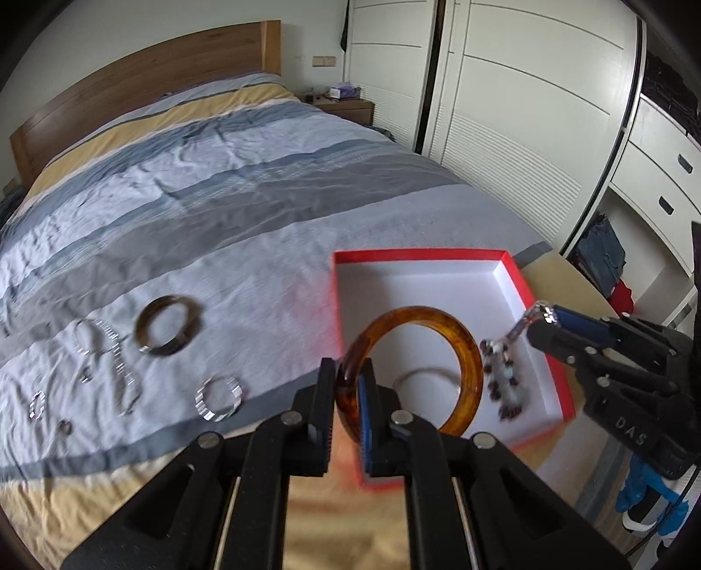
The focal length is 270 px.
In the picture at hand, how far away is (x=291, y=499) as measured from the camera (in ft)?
0.502

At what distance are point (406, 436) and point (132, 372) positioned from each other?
266mm

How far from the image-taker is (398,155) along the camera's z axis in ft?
1.703

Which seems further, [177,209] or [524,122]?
[524,122]

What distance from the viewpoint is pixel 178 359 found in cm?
21.1

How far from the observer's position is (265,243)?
12.08 inches

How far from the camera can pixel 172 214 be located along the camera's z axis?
1.174 ft

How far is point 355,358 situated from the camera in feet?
0.373

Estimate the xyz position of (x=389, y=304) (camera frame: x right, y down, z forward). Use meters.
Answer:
(0.042, 0.009, 0.266)

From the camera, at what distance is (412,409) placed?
0.204 m

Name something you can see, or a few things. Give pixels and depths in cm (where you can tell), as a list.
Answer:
- amber bangle (464,346)
- bed (262,184): 40.9 cm

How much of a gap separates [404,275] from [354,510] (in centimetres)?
23.2

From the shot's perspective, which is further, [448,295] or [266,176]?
[266,176]

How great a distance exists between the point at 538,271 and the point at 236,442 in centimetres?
40.1

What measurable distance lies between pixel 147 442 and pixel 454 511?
244mm

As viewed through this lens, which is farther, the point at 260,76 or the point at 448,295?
the point at 260,76

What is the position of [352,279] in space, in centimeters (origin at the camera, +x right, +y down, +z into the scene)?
(0.6, -1.6, 27.9)

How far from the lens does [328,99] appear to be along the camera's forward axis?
1.349m
